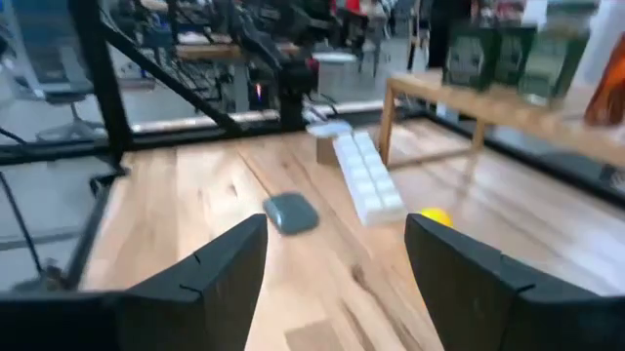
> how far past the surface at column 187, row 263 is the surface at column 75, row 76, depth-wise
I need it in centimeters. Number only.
222.6
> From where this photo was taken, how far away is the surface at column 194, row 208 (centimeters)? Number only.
46.3
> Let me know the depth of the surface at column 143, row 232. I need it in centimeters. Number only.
41.1
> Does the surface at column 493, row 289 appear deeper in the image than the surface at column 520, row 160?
No.
